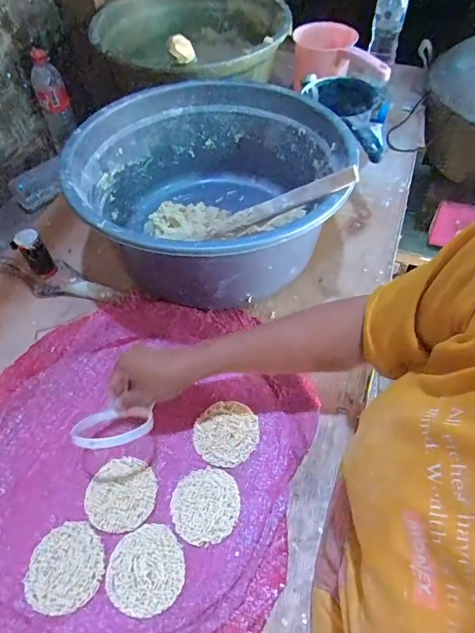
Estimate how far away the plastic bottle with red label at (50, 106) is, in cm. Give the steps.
Opposite edges: (32, 47), (67, 139)
Real size ≈ 22.3 cm
Size in pixels = √((67 − 32)² + (139 − 47)²) = 98 px
Focal length ≈ 410 px
Depth = focal length × real size ÷ size in pixels = 410 × 22.3 ÷ 98 = 93.3 cm
